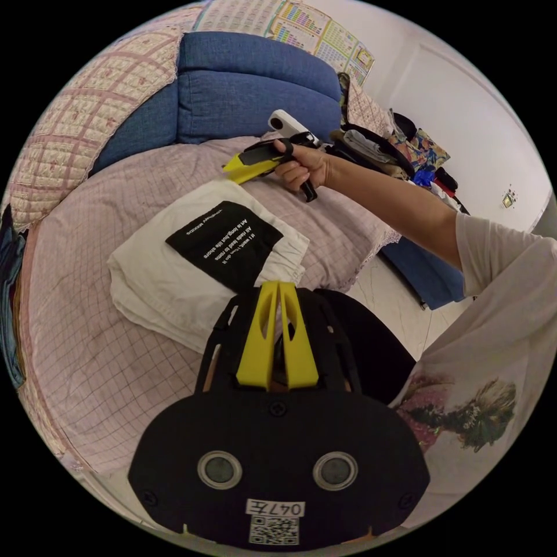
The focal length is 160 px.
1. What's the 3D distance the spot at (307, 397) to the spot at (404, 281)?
Looks like 249.6 centimeters.
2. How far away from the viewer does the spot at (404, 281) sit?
The spot at (404, 281) sits about 188.0 centimeters away.
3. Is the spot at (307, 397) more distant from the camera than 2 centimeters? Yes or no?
Yes
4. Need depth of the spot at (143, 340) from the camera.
Roughly 22.4 centimeters from the viewpoint.
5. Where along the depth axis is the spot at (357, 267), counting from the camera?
Looks like 49.6 centimeters.
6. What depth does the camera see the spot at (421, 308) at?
It's 176.6 centimeters away.
